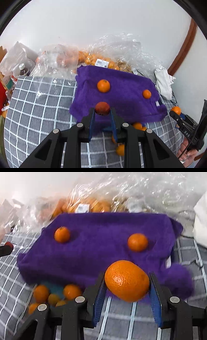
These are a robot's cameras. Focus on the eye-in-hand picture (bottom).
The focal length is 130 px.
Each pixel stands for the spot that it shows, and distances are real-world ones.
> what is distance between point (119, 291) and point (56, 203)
They're about 46 centimeters apart.
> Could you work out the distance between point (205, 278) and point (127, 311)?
It's about 15 centimeters.
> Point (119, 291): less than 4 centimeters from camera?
No
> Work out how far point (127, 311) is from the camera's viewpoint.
Around 19 centimeters.
